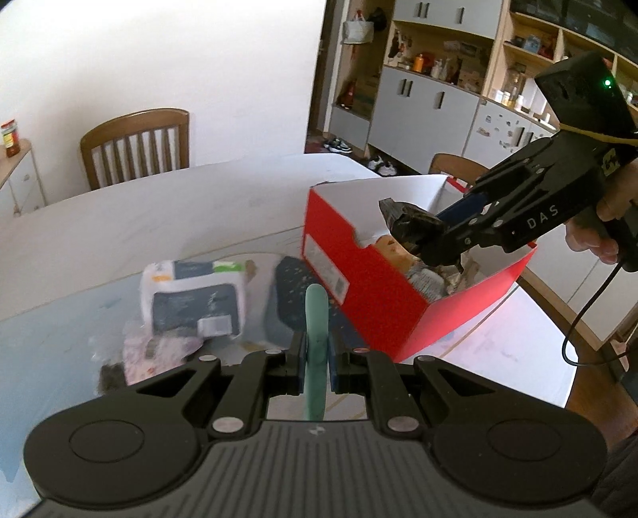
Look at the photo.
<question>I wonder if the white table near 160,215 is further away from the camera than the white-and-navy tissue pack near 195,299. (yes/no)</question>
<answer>Yes</answer>
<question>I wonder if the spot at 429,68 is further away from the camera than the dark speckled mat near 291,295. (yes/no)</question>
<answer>Yes</answer>
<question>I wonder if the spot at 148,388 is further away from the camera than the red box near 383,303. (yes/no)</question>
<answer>No</answer>
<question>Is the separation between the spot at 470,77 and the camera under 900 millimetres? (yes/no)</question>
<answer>No</answer>
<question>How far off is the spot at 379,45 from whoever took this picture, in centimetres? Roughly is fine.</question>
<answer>227 centimetres</answer>
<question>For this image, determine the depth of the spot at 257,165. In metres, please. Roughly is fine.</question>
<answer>0.64 metres</answer>
